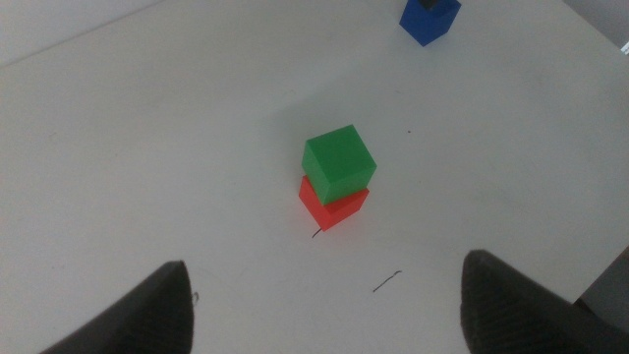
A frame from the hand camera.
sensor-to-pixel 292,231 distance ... 19 in.
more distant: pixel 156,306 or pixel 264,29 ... Pixel 264,29.
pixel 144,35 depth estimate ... 23 in.
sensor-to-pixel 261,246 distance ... 18 in.
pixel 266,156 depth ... 20 in.
